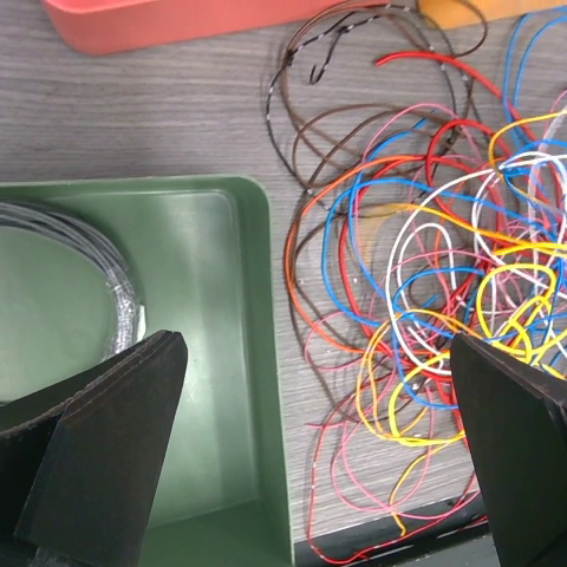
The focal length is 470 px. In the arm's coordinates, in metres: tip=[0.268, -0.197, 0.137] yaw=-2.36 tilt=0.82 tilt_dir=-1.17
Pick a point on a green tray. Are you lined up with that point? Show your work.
Green tray: at (197, 297)
Where the gripper would land if lowered vertically: (254, 302)
Error right in the image ≈ -0.022 m
Error up in the image ≈ -0.002 m
Image right, in the arm's axes = (cos(yaw), sin(yaw)) = (cos(-2.36), sin(-2.36)) = (-0.710, -0.704)
Image up, in the arm's axes = (-sin(yaw), cos(yaw)) = (0.704, -0.710)
Move = error right × image right + error up × image up = -0.022 × (-0.710, -0.704) + (-0.002) × (0.704, -0.710) = (0.014, 0.017) m
New position = tip + move = (0.268, -0.197) + (0.014, 0.017) = (0.282, -0.180) m
Distance to move = √(0.014² + 0.017²) = 0.022 m
Lined up (within 0.02 m)? 0.022 ≥ 0.02, so no
